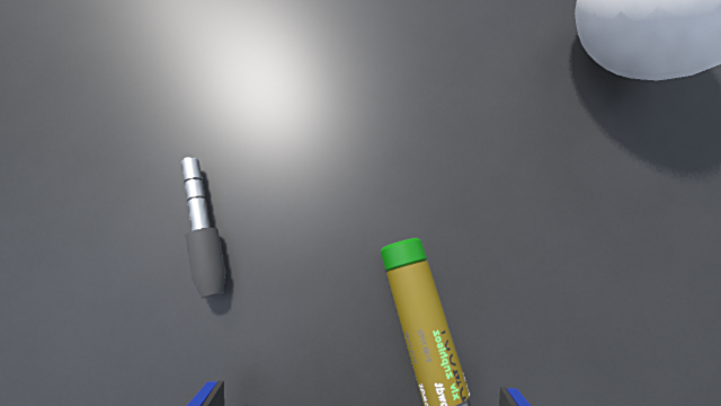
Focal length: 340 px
Input: Lateral shift needed to align the end effector with the surface at [626, 148]?
[A] 12 cm right
[B] 12 cm left
Output: [A]
Input: Shift the hand to face the marker at [425, 325]: how much over and up or down?
[A] 2 cm right, 2 cm down
[B] 2 cm left, 2 cm down
[C] 2 cm left, 2 cm up
[D] 2 cm right, 2 cm up
Output: [D]
Input: Quick check: fingertips to the plug at [202, 236], along the approach axis, how far? Roughly is fine.
Output: 2 cm.
Input: Tell me the sideways offset of the plug at [202, 236] relative to the end effector.
[A] 6 cm left
[B] 6 cm right
Output: [A]
Input: I need to line up with the surface at [131, 14]. How far sideways?
[A] 11 cm left
[B] 11 cm right
Output: [A]
Input: Vertically, in the tool's frame, how far is it from the tool tip's line to the plug at [202, 236]?
[A] 5 cm down
[B] 5 cm up
Output: [B]
